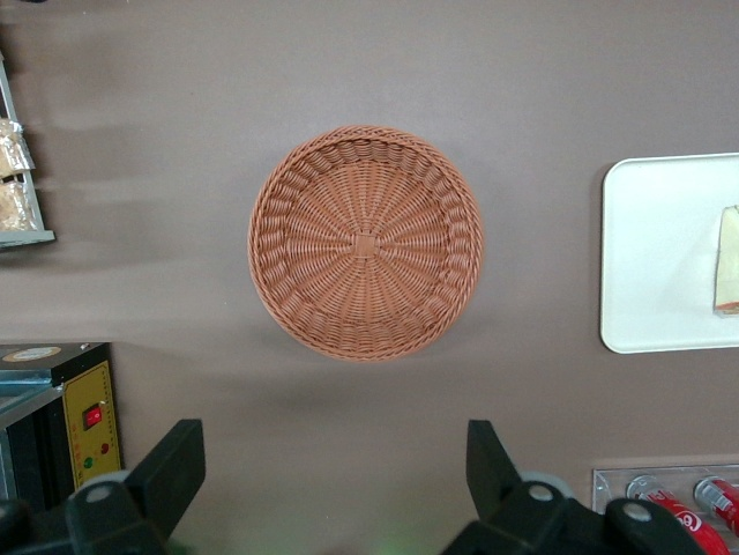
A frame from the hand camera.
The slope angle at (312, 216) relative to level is 3°.
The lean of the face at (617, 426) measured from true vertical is 90°.
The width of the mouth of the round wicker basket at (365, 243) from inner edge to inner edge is 10.9 inches.
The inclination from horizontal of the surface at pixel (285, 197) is 52°.
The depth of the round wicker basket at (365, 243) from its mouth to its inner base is 1.9 inches.
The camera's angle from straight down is 8°.
